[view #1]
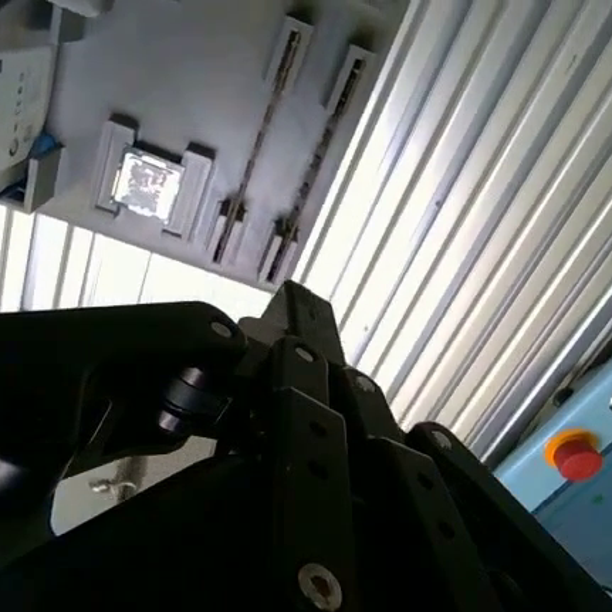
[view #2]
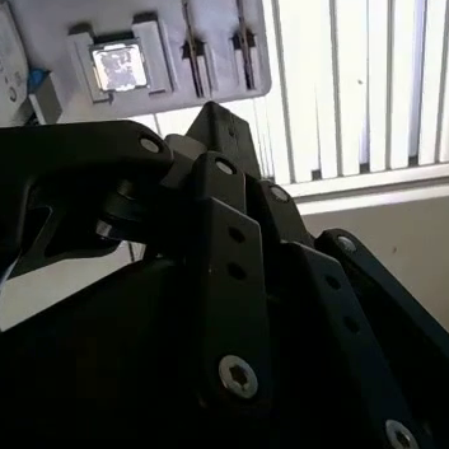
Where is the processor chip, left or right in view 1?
Left
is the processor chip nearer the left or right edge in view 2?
Left
